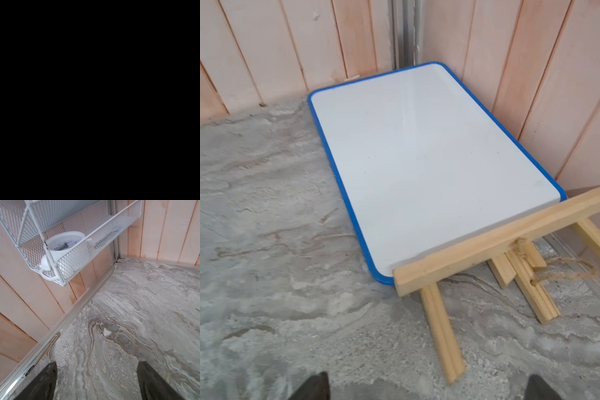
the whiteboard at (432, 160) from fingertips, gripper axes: right 0cm, up 1cm, forward 26cm
